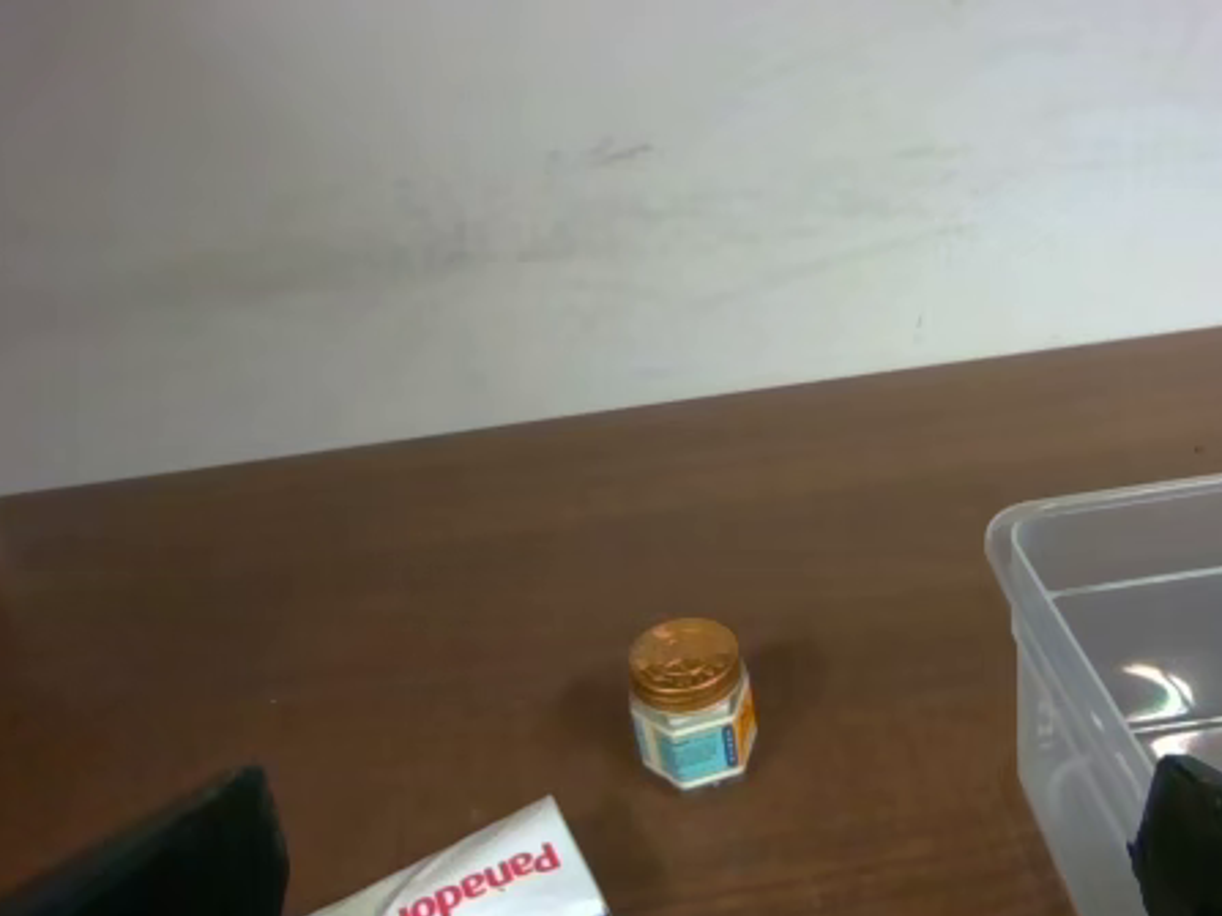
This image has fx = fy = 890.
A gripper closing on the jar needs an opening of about 4.3 cm.
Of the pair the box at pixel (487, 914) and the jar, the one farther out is the jar.
